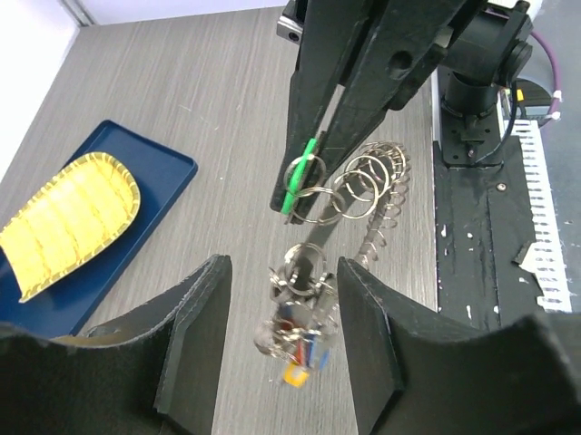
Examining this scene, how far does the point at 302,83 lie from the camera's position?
136mm

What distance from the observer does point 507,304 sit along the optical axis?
37.1 cm

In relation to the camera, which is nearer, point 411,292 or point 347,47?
point 347,47

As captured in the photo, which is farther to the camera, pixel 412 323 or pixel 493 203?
pixel 493 203

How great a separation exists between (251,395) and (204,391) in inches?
12.66

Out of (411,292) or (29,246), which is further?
(29,246)

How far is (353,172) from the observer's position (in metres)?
0.163

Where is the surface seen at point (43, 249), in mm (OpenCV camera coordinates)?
(-354, 43, 503)

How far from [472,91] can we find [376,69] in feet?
1.208

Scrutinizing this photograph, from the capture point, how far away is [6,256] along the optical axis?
0.501 meters

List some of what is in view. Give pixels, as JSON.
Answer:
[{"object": "keyring", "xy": [359, 186]}]

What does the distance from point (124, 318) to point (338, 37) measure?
4.41 inches

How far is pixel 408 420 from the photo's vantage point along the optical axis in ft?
0.225

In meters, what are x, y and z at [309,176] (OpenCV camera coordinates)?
(0.007, -0.018, 0.149)

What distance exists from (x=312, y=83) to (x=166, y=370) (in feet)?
0.361

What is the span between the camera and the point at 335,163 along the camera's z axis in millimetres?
147

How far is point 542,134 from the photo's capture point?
44.5cm

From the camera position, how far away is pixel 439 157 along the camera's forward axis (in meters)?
0.461
